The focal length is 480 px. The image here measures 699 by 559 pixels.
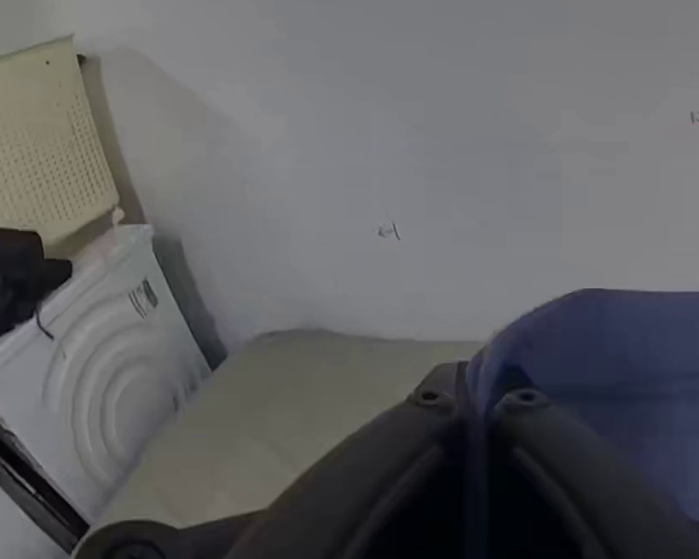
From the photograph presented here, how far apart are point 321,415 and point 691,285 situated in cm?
80.0

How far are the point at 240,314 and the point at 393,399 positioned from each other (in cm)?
56.9

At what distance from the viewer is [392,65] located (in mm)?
823

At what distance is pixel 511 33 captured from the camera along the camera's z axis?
709 mm

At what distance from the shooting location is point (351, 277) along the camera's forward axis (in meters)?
1.128

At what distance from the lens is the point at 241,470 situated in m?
0.889

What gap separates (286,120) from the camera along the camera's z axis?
977 millimetres

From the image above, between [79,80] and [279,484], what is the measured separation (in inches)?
39.50

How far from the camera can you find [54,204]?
1032 millimetres

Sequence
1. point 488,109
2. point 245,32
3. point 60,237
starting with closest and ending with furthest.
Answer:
point 488,109 → point 245,32 → point 60,237

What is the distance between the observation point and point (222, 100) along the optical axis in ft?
3.337

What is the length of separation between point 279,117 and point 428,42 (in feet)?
1.186

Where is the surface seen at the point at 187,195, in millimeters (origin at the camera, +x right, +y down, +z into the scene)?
(-421, -196, 1212)

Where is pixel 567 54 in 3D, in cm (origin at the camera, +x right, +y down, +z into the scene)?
(35.9, -37.6, 69.0)

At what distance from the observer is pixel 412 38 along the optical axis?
2.565ft

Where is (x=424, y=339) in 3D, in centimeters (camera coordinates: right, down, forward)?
(17.1, 14.4, 114.1)

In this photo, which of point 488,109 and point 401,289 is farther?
point 401,289

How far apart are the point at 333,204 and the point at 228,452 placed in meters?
0.557

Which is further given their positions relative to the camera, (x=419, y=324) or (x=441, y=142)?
(x=419, y=324)

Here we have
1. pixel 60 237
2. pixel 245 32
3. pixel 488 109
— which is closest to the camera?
pixel 488 109

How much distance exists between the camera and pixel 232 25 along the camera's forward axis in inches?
35.85

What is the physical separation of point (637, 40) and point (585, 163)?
0.804 feet

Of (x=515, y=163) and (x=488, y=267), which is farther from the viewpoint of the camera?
(x=488, y=267)
